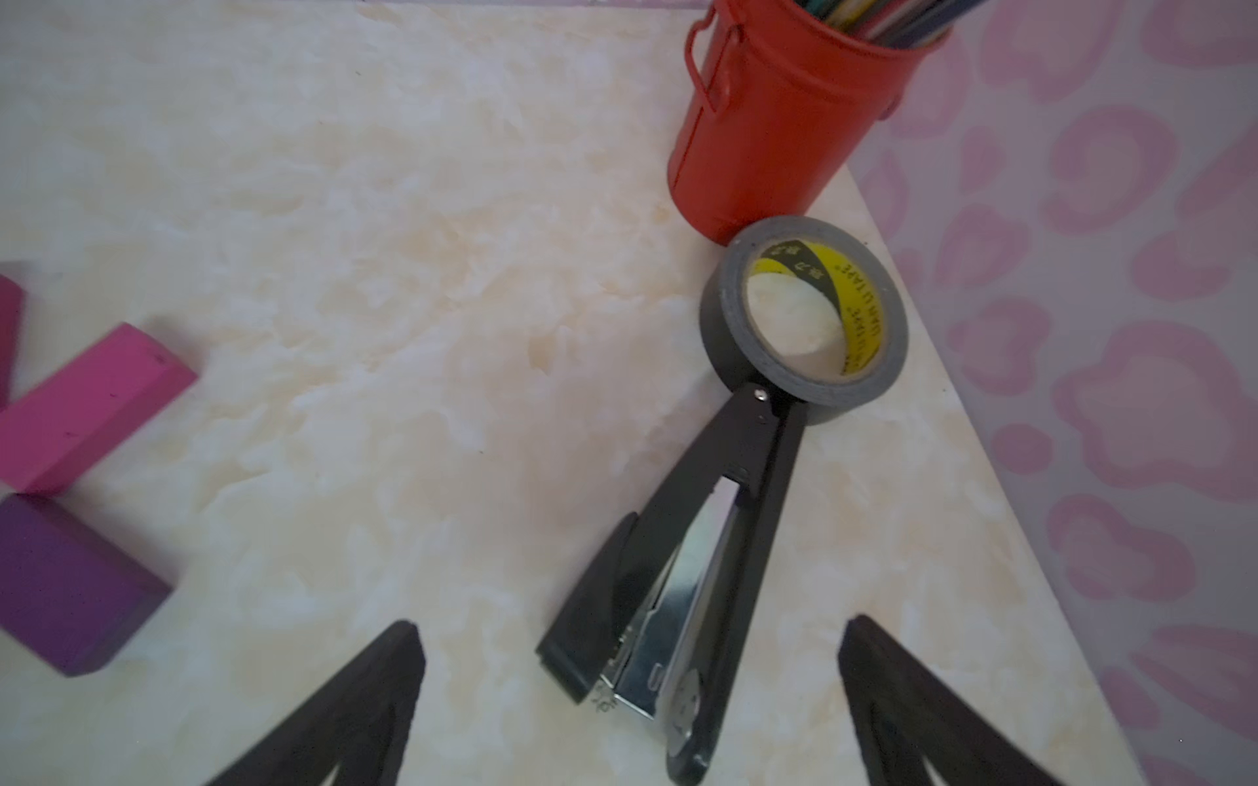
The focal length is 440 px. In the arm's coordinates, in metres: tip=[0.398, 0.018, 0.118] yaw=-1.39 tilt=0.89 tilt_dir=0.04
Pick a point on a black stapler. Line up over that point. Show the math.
Black stapler: pixel (695, 579)
Where the gripper would land: (587, 626)
Error right in the picture ≈ 0.043 m
Error up in the picture ≈ 0.015 m
Picture right, in the arm's axes = (cos(yaw), sin(yaw)) = (cos(-1.39), sin(-1.39)) = (0.180, -0.984)
Picture up, in the arm's axes = (-sin(yaw), cos(yaw)) = (0.984, 0.180)
Move = error right × picture right + error up × picture up = 0.043 × (0.180, -0.984) + 0.015 × (0.984, 0.180) = (0.022, -0.040) m
New position = tip + move = (0.398, 0.018) + (0.022, -0.040) = (0.420, -0.022) m
Distance to move = √(0.022² + (-0.040)²) = 0.046 m
Lined up before moving (within 0.02 m)? 0.046 ≥ 0.02, so no
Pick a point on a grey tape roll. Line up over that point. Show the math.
Grey tape roll: pixel (803, 321)
Where the gripper would land: (587, 626)
Error right in the picture ≈ 0.123 m
Error up in the picture ≈ 0.150 m
Picture right, in the arm's axes = (cos(yaw), sin(yaw)) = (cos(-1.39), sin(-1.39)) = (0.180, -0.984)
Picture up, in the arm's axes = (-sin(yaw), cos(yaw)) = (0.984, 0.180)
Move = error right × picture right + error up × picture up = 0.123 × (0.180, -0.984) + 0.150 × (0.984, 0.180) = (0.170, -0.094) m
New position = tip + move = (0.398, 0.018) + (0.170, -0.094) = (0.568, -0.076) m
Distance to move = √(0.170² + (-0.094)²) = 0.194 m
Lined up before moving (within 0.02 m)? 0.194 ≥ 0.02, so no
